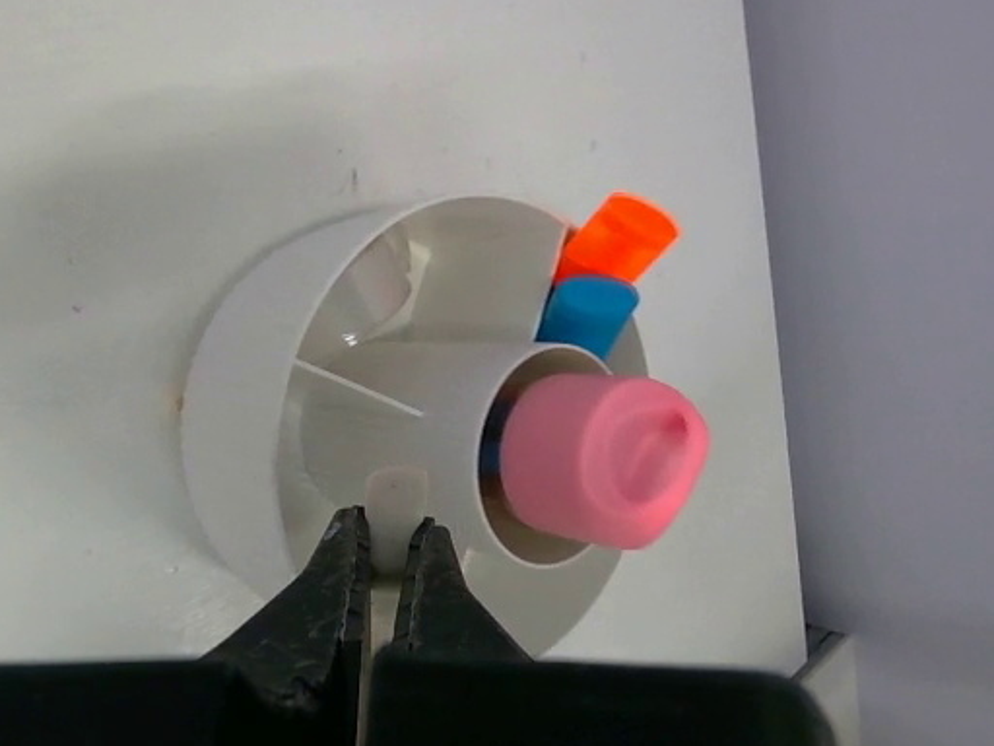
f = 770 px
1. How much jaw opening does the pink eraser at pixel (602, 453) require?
~5 centimeters
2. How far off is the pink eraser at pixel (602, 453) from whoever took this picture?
~17 centimeters
